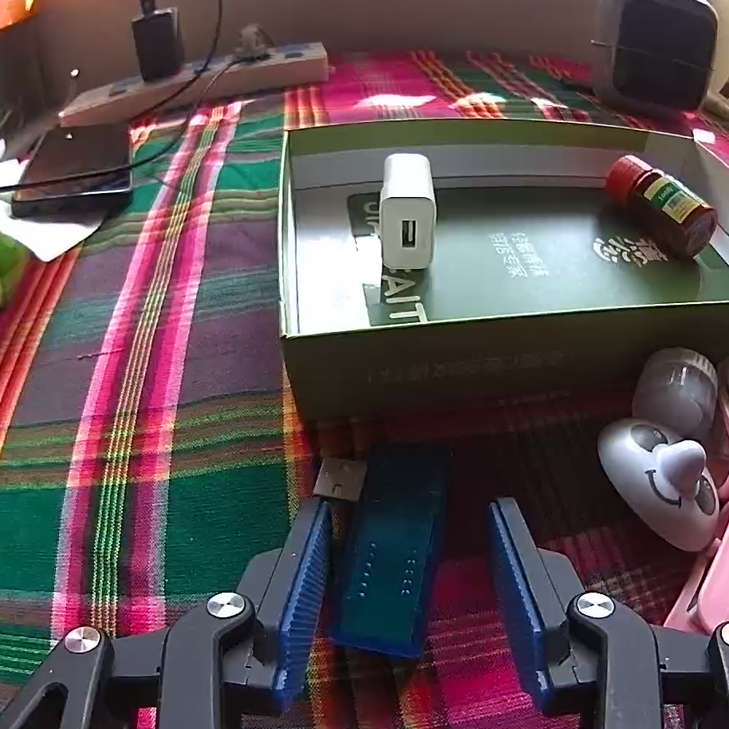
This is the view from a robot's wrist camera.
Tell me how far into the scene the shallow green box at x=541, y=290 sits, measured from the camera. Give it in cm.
18.9
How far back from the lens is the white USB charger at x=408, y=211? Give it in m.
0.174
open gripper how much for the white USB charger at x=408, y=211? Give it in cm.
2.1
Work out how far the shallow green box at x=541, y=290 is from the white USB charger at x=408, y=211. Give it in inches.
2.4
